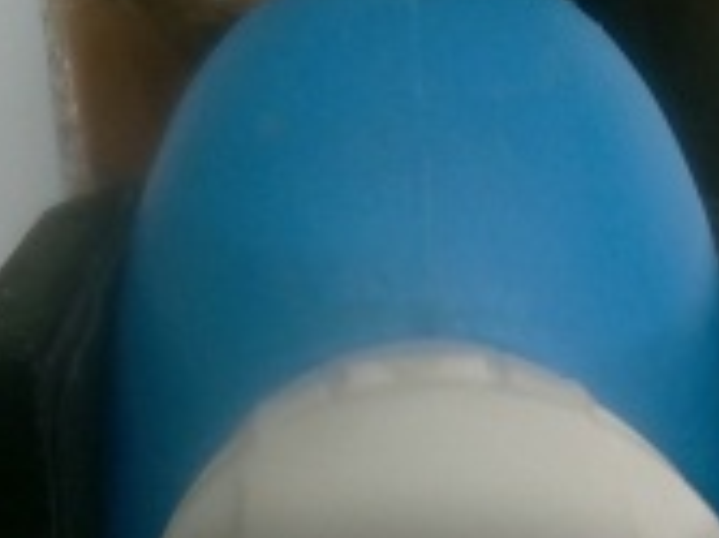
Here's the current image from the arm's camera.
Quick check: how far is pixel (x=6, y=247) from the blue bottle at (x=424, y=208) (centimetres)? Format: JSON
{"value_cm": 26.9}

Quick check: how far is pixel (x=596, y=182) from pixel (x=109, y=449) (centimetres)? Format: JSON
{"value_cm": 4.8}

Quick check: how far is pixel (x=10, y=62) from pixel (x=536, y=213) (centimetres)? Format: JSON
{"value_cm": 27.5}

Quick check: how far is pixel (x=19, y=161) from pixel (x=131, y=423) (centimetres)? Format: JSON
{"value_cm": 25.6}

